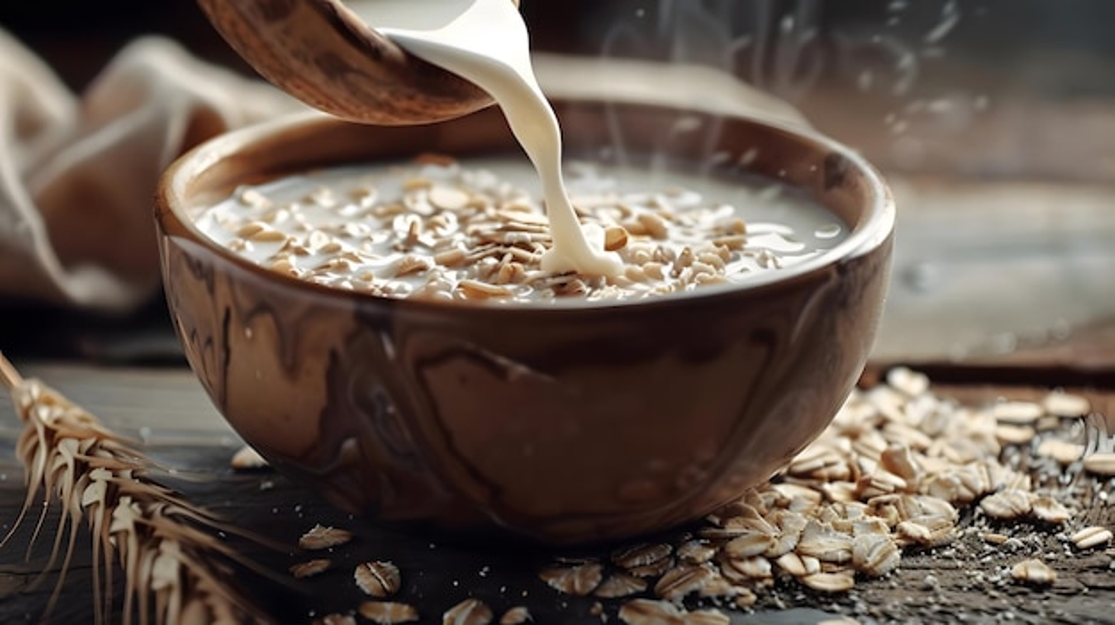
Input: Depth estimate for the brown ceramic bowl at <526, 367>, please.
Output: 40.0 centimeters.
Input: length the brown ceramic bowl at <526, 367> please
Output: 12.6 centimeters.
